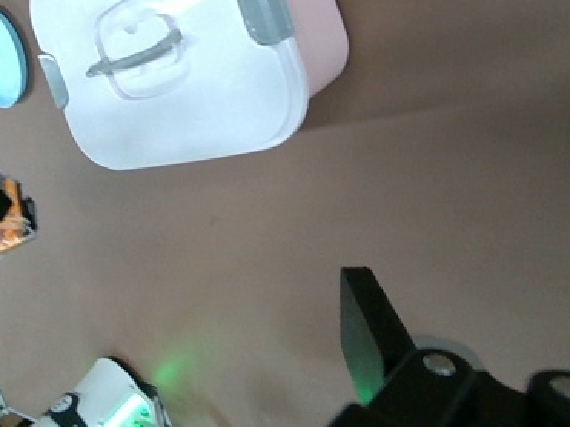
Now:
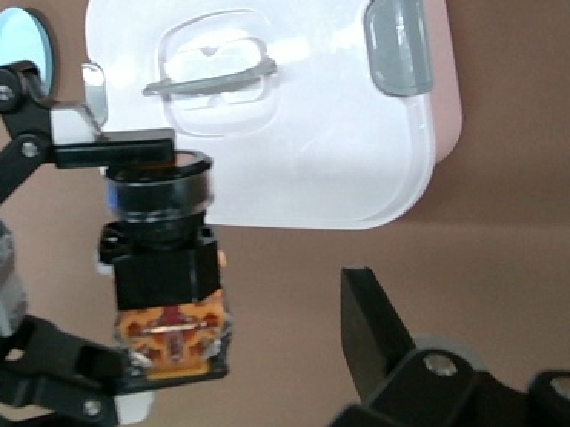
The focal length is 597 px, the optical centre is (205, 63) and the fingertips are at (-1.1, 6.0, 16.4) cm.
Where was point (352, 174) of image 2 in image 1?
[252, 108]
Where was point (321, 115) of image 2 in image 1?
[221, 68]
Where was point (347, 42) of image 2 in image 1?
[227, 7]
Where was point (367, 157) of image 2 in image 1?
[259, 94]
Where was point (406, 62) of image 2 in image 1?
[268, 17]
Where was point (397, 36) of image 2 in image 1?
out of view
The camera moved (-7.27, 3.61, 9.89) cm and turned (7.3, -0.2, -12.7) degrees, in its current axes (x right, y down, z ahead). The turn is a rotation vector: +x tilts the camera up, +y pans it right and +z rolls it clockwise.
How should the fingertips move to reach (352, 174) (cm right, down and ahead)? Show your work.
Same point in image 1: (252, 108)
Lens distortion: small
With the camera's turn undone = (252, 108) rotated by (-7.3, 0.2, 12.7) degrees = (235, 195)
Parallax in x = 235 - 352 = -117 px
Pixels from centre = 235 - 205 = 30 px
Depth = (focal length · move right - pixels from centre · move ahead) / parallax = (597 · (-7.27) - 30 · 9.89) / (-117) = (-4340.19 - 296.7) / (-117) = -4636.89 / (-117) = 39.6 cm
Right of the camera = (x - centre x) · depth / focal length = (352 - 205) · 39.6 / 597 = 9.8 cm
Down from the camera = (y - centre y) · depth / focal length = (174 - 63) · 39.6 / 597 = 7.4 cm
From the fingertips = (right, down, depth) - fingertips = (9.8, 7.4, 39.6) - (-1.1, 6.0, 16.4) = (10.9, 1.4, 23.2) cm
Between the fingers? no
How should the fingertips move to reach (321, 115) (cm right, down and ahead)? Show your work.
Same point in image 1: (221, 68)
Lens distortion: small
With the camera's turn undone = (221, 68) rotated by (-7.3, 0.2, 12.7) degrees = (213, 148)
Parallax in x = 213 - 321 = -108 px
Pixels from centre = 213 - 205 = 8 px
Depth = (focal length · move right - pixels from centre · move ahead) / parallax = (597 · (-7.27) - 8 · 9.89) / (-108) = (-4340.19 - 79.12) / (-108) = -4419.31 / (-108) = 40.9 cm
Right of the camera = (x - centre x) · depth / focal length = (321 - 205) · 40.9 / 597 = 7.9 cm
Down from the camera = (y - centre y) · depth / focal length = (115 - 63) · 40.9 / 597 = 3.6 cm
From the fingertips = (right, down, depth) - fingertips = (7.9, 3.6, 40.9) - (-1.1, 6.0, 16.4) = (9.0, -2.4, 24.5) cm
Between the fingers? no
